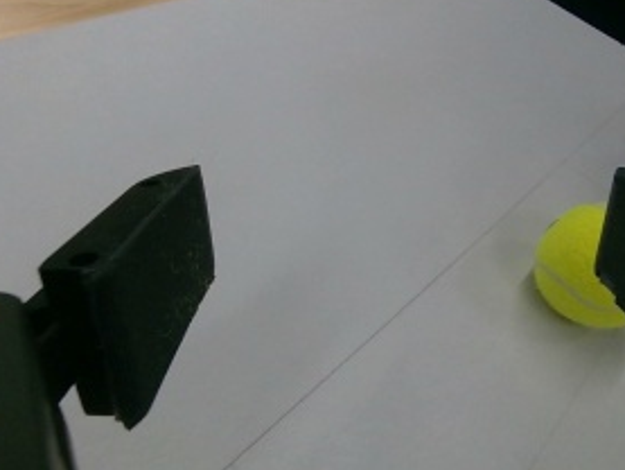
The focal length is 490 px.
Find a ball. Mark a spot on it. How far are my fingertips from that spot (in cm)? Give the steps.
Where the fingertips would meet: at (396, 216), depth ~ 10.8 cm
Ball: at (571, 274), depth ~ 24.0 cm
Forward = object depth - fingertip depth = 24.0 - 10.8 = 13.2 cm
Right of the fingertips ~ 9.2 cm
Down from the fingertips ~ 2.3 cm
Total distance = sqrt(forward**2 + right**2 + down**2) = sqrt(13.2**2 + 9.2**2 + 2.3**2) = 16.3 cm
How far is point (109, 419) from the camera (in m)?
0.192
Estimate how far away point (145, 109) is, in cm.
30.1
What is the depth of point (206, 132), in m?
0.302
